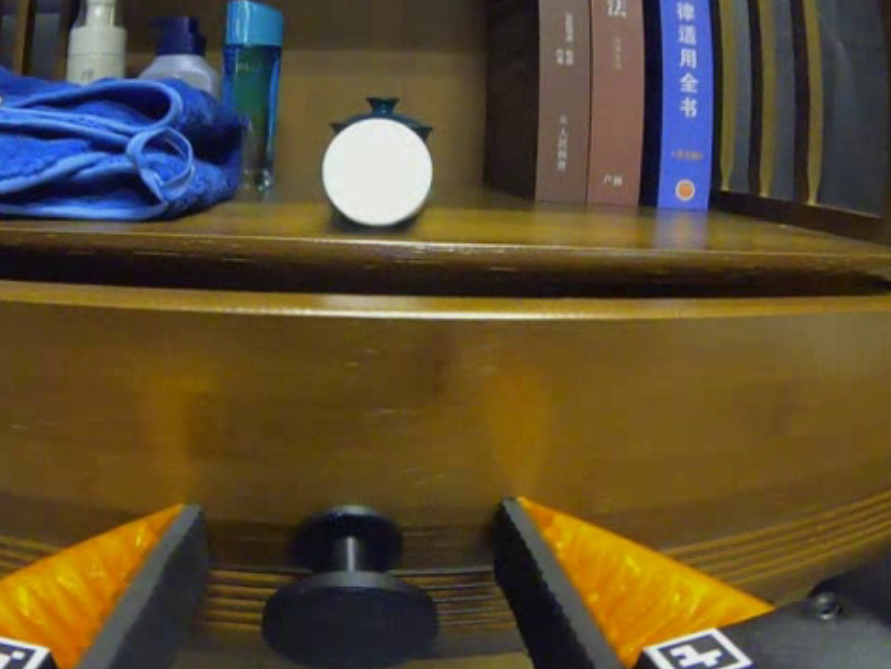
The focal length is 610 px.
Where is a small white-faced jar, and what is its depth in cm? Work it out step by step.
Location: (377, 167)
Edges: (321, 163), (433, 163)
Size in pixels = 433 − 321 = 112 px
Real size ≈ 3.8 cm
Distance = focal length × real size ÷ size in pixels = 610 × 3.8 ÷ 112 = 20.7 cm
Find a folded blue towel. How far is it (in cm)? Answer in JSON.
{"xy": [25, 145], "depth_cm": 20.7}
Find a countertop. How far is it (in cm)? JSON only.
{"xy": [511, 242], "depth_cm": 18.7}
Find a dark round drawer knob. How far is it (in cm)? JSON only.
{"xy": [349, 604], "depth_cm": 11.2}
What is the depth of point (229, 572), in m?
0.15
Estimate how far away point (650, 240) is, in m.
0.21
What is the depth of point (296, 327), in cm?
13.2
